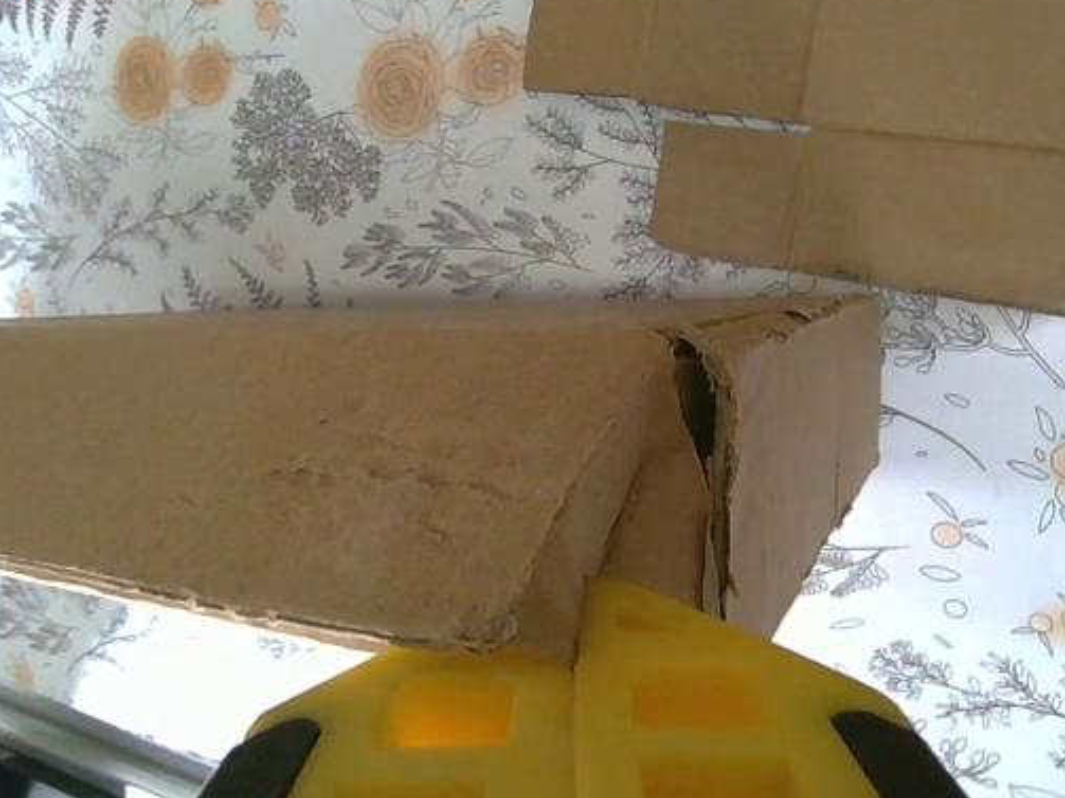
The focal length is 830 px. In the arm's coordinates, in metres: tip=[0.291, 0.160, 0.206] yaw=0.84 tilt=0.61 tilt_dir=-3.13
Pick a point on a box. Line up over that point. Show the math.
Box: pixel (263, 458)
Where the gripper would land: (820, 415)
Error right in the picture ≈ -0.037 m
Error up in the picture ≈ 0.017 m (measured parallel to the ground, though from here the point appears below the landing spot)
Picture right, in the arm's axes = (cos(yaw), sin(yaw)) = (cos(0.84), sin(0.84)) = (0.667, 0.745)
Picture up, in the arm's axes = (-sin(yaw), cos(yaw)) = (-0.745, 0.667)
Move = error right · picture right + error up · picture up = -0.037 · (0.667, 0.745) + 0.017 · (-0.745, 0.667) = (-0.037, -0.016) m
New position = tip + move = (0.291, 0.160) + (-0.037, -0.016) = (0.254, 0.144) m
Distance to move = √((-0.037)² + (-0.016)²) = 0.040 m
Lined up before the move (within 0.02 m)? 0.040 ≥ 0.02, so no
